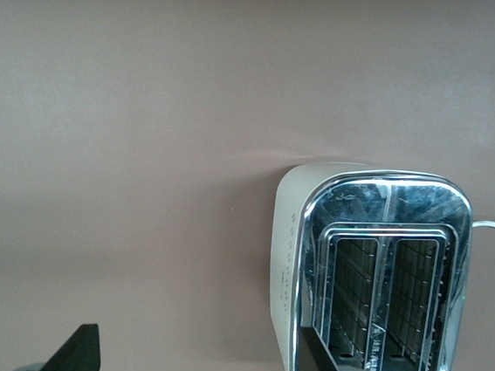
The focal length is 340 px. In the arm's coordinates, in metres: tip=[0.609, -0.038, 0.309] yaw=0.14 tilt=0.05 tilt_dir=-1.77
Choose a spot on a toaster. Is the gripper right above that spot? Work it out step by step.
Toaster: pixel (370, 252)
Spot straight below the gripper: (217, 216)
Error right in the picture ≈ 0.143 m
Error up in the picture ≈ -0.003 m
Picture right, in the arm's axes = (cos(yaw), sin(yaw)) = (cos(0.14), sin(0.14)) = (0.990, 0.140)
Picture up, in the arm's axes = (-sin(yaw), cos(yaw)) = (-0.140, 0.990)
Move = error right × picture right + error up × picture up = 0.143 × (0.990, 0.140) + (-0.003) × (-0.140, 0.990) = (0.142, 0.017) m
Target = tip + move = (0.609, -0.038) + (0.142, 0.017) = (0.751, -0.021) m
Length of the move = √(0.142² + 0.017²) = 0.143 m
Lined up (within 0.02 m)? 0.143 ≥ 0.02, so no
